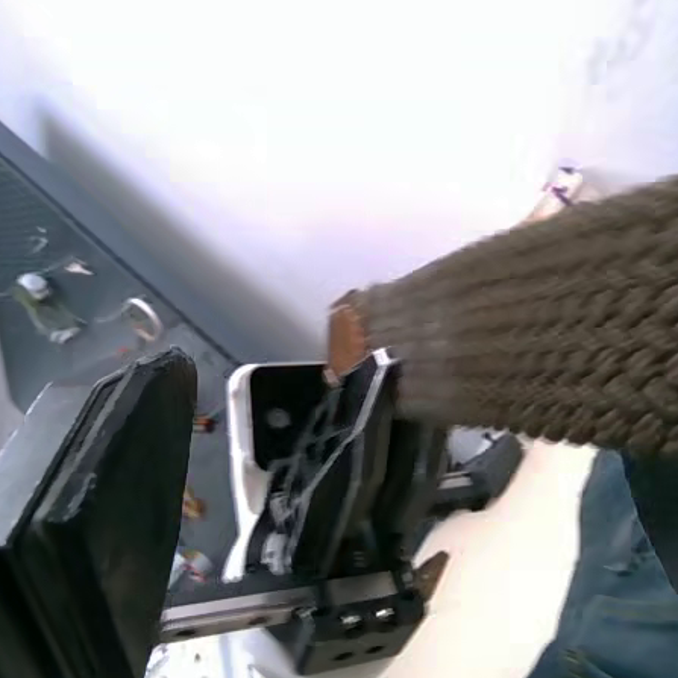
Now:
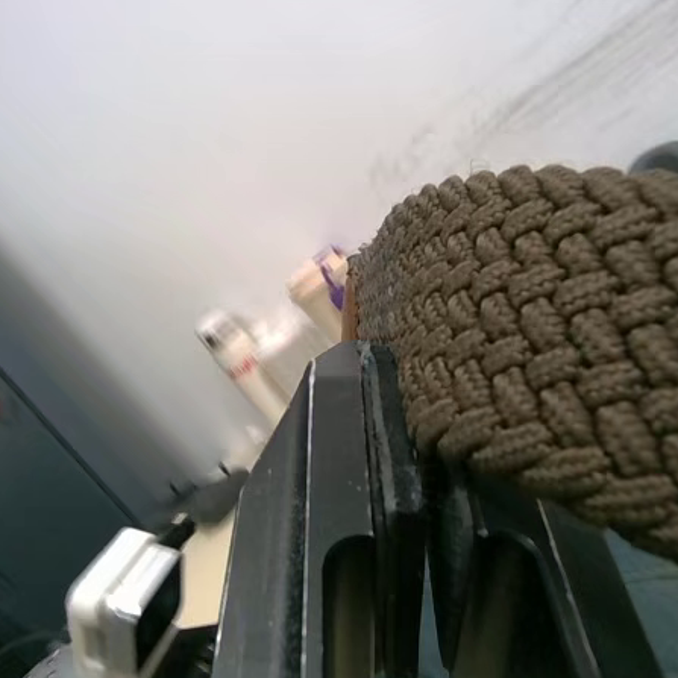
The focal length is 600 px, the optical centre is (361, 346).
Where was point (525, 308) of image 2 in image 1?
moved
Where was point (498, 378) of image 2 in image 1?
moved
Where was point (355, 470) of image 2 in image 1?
moved
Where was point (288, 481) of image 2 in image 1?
on the gripper
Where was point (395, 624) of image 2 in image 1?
on the gripper
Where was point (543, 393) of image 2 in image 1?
moved
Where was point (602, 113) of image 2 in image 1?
out of view
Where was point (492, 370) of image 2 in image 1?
moved
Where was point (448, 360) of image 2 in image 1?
moved
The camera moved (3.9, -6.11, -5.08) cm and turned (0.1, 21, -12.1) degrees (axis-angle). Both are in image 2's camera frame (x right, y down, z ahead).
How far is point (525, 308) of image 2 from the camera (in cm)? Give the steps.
Same point in image 1: it moved, so can't triangulate
Estimated depth ≈ 6.2 cm
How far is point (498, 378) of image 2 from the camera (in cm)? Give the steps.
Same point in image 1: it moved, so can't triangulate
Estimated depth ≈ 6.2 cm
